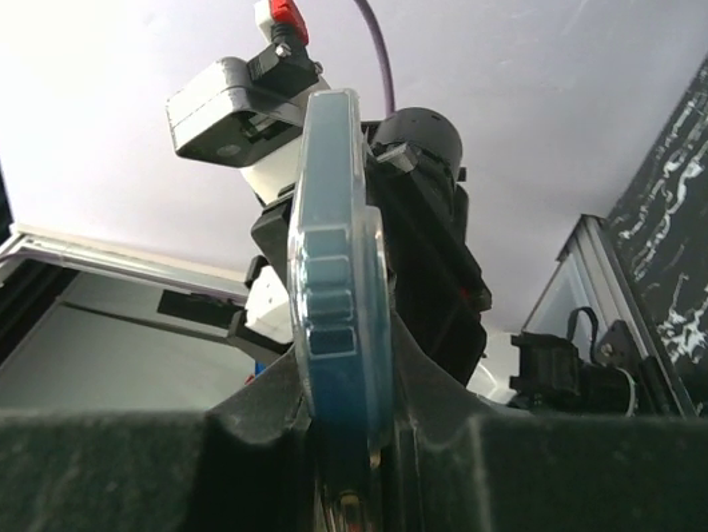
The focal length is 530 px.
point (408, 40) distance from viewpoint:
26.1 in
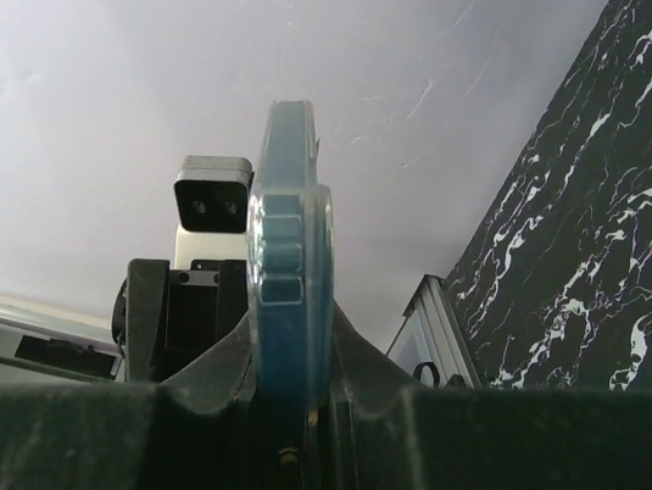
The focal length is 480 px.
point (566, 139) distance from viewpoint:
22.2 in
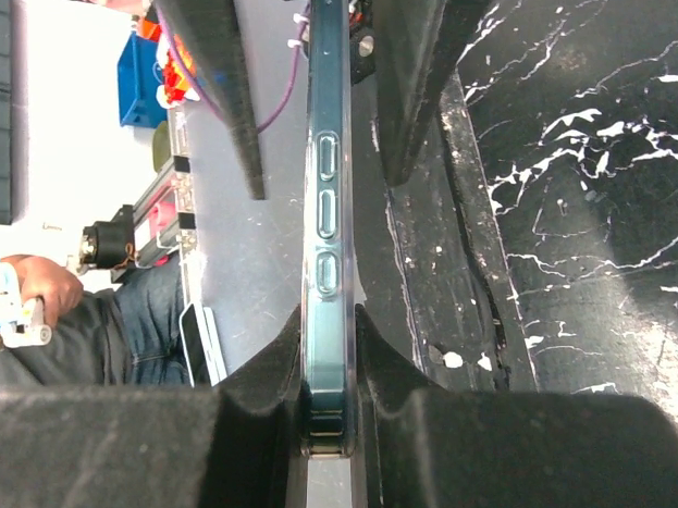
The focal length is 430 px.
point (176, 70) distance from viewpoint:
28.0 in
